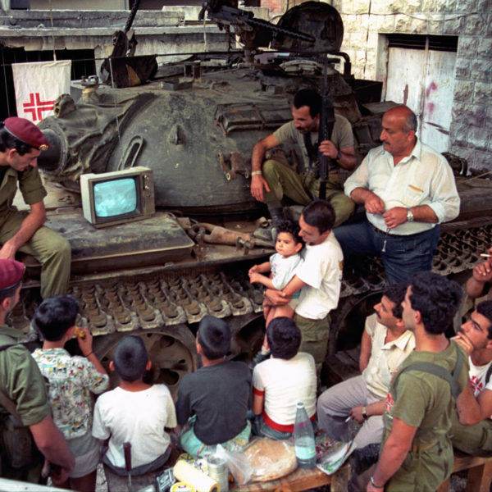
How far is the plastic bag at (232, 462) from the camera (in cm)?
411.3
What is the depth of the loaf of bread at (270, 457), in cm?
419.9
